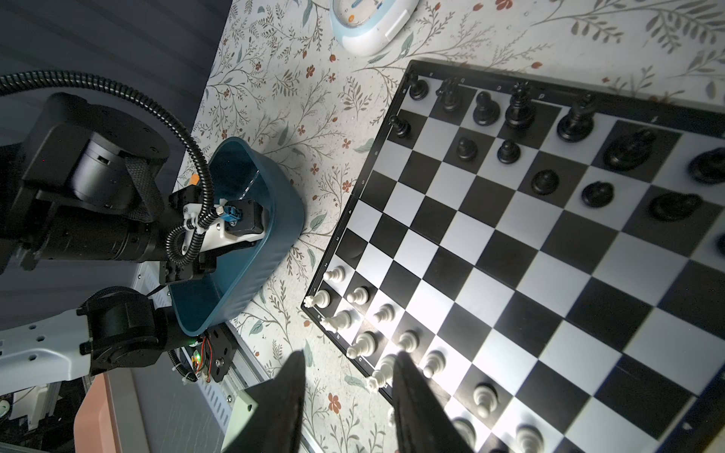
<question>Estimate the camera's range to point [168, 329]. Tell me briefly.</question>
<answer>I'd say 37.5 cm.</answer>
<question>Please estimate how far point [145, 65] lies from point [110, 339]. Tell me briefly.</question>
<answer>45.3 cm or so.</answer>
<question>Let me know the depth of point [110, 339]. Tell me briefly.</question>
<answer>I'd estimate 31.4 cm.</answer>
<question>farther from camera: point [145, 65] or point [352, 199]? Tell me briefly.</question>
<answer>Point [145, 65], it's more distant.</answer>
<question>Tell me the distance between the camera and point [126, 332]. Tell me briefly.</question>
<answer>Estimated at 32.7 cm.</answer>
